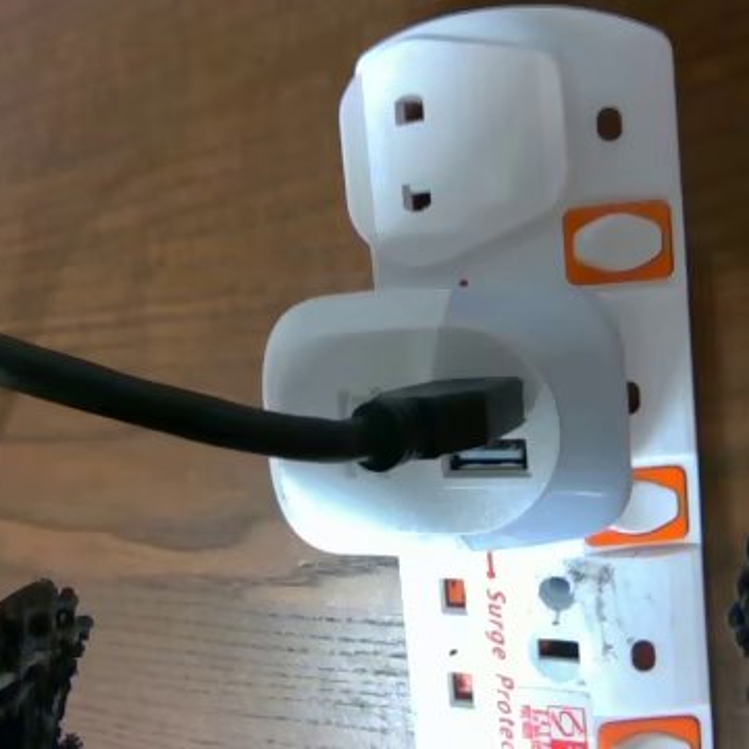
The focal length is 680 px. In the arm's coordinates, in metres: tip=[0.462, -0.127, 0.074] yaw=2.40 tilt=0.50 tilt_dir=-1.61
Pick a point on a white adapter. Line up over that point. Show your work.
White adapter: at (535, 489)
Going straight down, the gripper lands at: (426, 563)
Offset right in the image ≈ 0.018 m
Offset up in the image ≈ 0.015 m
Image right, in the arm's axes = (cos(yaw), sin(yaw)) = (cos(2.40), sin(2.40)) = (-0.737, 0.675)
Image up, in the arm's axes = (-sin(yaw), cos(yaw)) = (-0.675, -0.737)
Move = offset right × image right + offset up × image up = 0.018 × (-0.737, 0.675) + 0.015 × (-0.675, -0.737) = (-0.023, 0.001) m
Target = tip + move = (0.462, -0.127) + (-0.023, 0.001) = (0.439, -0.126) m
Length of the move = √((-0.023)² + 0.001²) = 0.023 m
Lined up before the move (within 0.02 m)? 0.023 ≥ 0.02, so no
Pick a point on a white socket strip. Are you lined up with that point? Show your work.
White socket strip: at (512, 163)
Going straight down, the gripper lands at: (426, 563)
Offset right in the image ≈ 0.010 m
Offset up in the image ≈ 0.074 m
Image right, in the arm's axes = (cos(yaw), sin(yaw)) = (cos(2.40), sin(2.40)) = (-0.737, 0.675)
Image up, in the arm's axes = (-sin(yaw), cos(yaw)) = (-0.675, -0.737)
Move = offset right × image right + offset up × image up = 0.010 × (-0.737, 0.675) + 0.074 × (-0.675, -0.737) = (-0.057, -0.048) m
Target = tip + move = (0.462, -0.127) + (-0.057, -0.048) = (0.405, -0.175) m
Length of the move = √((-0.057)² + (-0.048)²) = 0.075 m
Lined up (within 0.02 m)? 0.075 ≥ 0.02, so no
